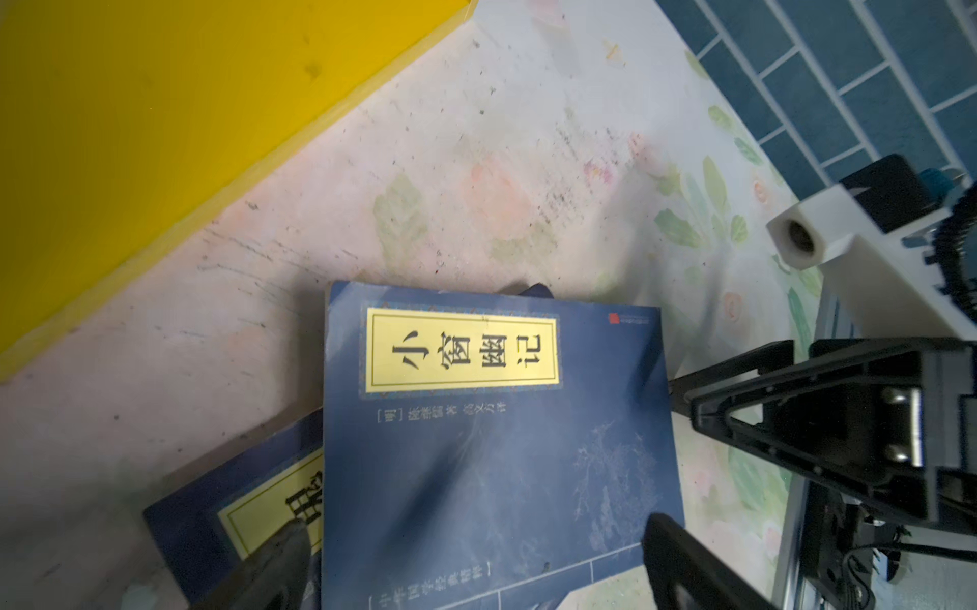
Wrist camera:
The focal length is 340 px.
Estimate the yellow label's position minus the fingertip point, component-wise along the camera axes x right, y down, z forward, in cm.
[-0.5, -4.4, 4.7]
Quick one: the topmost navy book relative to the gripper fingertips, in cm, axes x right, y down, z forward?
[1.0, 0.1, 5.0]
